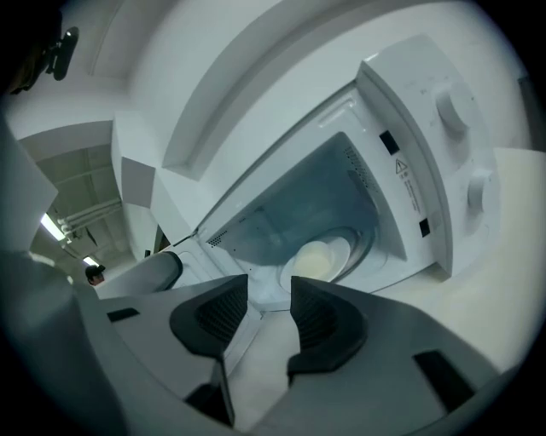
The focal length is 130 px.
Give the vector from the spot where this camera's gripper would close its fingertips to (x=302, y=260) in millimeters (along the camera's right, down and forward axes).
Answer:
(64, 34, 128)

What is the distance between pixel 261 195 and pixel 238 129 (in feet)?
1.587

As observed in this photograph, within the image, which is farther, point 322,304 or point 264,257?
point 264,257

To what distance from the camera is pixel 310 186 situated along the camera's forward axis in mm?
384

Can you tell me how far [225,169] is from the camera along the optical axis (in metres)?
0.575

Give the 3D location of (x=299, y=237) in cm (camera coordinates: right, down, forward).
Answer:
(9.3, 8.0, 44.2)

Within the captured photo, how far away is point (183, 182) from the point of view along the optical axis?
607 mm

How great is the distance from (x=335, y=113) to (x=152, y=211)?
3.614ft

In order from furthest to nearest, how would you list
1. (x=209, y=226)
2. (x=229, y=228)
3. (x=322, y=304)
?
(x=229, y=228) → (x=209, y=226) → (x=322, y=304)

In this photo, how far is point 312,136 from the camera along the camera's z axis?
11.3cm

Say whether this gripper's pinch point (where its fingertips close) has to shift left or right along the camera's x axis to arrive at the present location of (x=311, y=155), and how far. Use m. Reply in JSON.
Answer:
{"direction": "right", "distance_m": 0.048}

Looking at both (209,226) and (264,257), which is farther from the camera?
(264,257)

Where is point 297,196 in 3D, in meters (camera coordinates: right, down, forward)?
(0.081, -0.059, 0.411)

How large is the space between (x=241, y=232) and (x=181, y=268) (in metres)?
0.246

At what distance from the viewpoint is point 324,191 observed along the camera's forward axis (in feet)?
1.218

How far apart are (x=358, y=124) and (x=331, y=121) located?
2.6cm

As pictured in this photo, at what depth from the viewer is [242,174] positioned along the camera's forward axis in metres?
0.156

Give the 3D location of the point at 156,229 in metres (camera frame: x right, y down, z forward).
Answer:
(-1.067, 0.140, 0.951)

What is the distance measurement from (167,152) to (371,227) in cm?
82.6

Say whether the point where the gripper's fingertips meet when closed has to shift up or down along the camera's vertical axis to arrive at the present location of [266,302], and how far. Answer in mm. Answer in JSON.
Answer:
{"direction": "down", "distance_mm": 144}

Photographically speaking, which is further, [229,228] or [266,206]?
[266,206]

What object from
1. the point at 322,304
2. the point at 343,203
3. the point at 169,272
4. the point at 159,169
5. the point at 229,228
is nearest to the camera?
the point at 322,304

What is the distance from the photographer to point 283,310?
238mm

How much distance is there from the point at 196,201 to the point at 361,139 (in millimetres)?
700

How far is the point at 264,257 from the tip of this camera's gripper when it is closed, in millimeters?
268

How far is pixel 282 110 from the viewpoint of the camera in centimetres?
39.5

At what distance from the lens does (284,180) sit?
157mm
